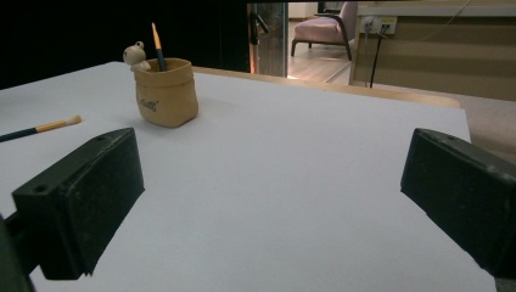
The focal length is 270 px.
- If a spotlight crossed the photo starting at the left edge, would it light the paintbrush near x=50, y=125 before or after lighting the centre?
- before
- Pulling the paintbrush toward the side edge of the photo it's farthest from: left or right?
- right
